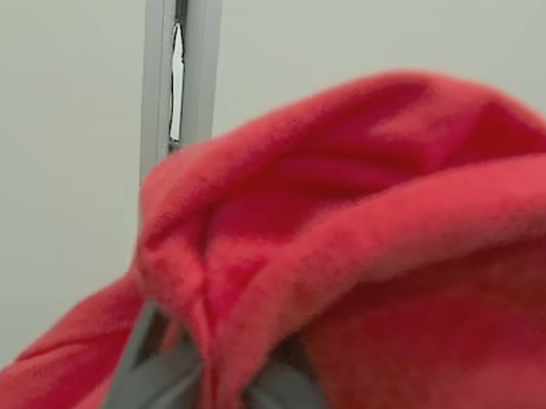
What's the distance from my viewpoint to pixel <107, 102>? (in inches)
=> around 27.5 in
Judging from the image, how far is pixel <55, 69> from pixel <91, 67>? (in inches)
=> around 1.5 in
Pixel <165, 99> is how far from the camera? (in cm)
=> around 72.2 cm
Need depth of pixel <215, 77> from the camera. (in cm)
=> around 73.1 cm
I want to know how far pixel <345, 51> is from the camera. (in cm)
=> around 77.6 cm
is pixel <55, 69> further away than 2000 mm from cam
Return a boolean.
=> false
